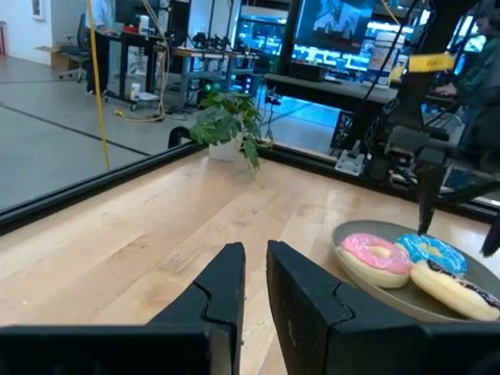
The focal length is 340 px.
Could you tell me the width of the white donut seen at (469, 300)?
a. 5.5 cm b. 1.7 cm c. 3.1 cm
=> c. 3.1 cm
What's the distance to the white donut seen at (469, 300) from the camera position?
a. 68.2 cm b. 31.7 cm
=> b. 31.7 cm
